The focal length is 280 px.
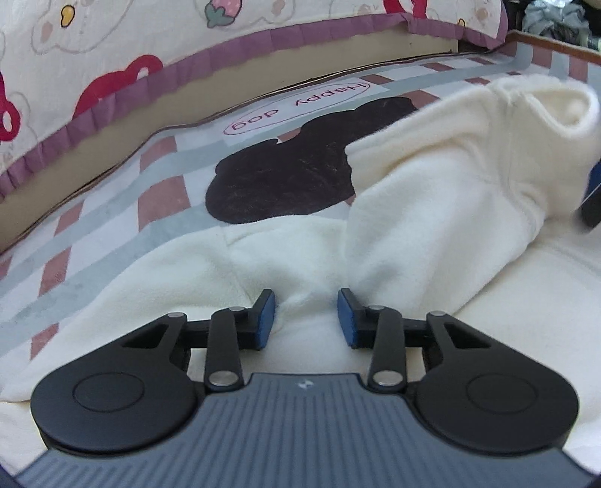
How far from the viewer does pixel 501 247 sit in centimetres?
13.7

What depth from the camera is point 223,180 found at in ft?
1.027

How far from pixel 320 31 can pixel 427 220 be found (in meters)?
0.495

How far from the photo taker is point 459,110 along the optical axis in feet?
0.443

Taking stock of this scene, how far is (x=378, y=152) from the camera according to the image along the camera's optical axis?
154 mm

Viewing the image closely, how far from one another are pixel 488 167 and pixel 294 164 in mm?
208

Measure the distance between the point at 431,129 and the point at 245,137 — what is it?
0.968 feet

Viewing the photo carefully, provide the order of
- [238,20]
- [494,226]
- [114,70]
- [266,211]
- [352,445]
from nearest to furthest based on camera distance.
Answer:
[352,445] < [494,226] < [266,211] < [114,70] < [238,20]

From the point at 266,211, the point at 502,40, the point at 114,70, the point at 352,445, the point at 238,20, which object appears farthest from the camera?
the point at 502,40

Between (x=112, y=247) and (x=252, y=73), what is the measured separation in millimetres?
385

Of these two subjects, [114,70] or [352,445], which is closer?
[352,445]

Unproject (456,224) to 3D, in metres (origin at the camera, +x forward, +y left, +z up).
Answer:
(0.137, -0.083, 0.004)

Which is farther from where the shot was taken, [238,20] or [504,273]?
[238,20]

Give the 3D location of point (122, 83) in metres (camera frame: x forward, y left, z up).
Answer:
(0.350, 0.304, 0.249)

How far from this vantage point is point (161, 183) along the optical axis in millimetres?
326

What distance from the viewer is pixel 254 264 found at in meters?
0.157

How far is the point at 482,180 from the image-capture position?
146mm

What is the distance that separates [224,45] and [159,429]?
0.522 metres

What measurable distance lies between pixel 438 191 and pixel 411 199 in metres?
0.017

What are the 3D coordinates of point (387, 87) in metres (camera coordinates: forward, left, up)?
(0.434, -0.149, 0.254)

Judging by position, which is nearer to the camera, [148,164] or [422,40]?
[148,164]

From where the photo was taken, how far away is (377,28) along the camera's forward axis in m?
0.475

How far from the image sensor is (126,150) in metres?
0.431
